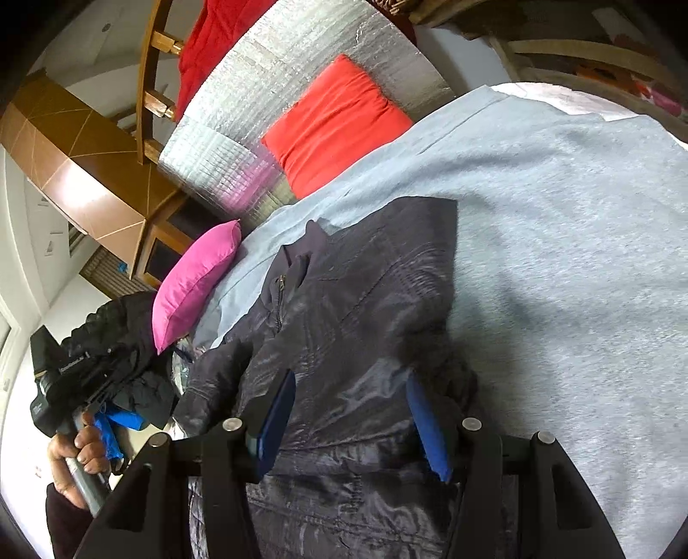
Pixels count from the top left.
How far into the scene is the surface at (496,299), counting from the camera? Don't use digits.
Seven inches
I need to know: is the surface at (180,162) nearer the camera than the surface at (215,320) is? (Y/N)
N
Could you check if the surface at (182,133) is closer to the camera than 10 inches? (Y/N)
N
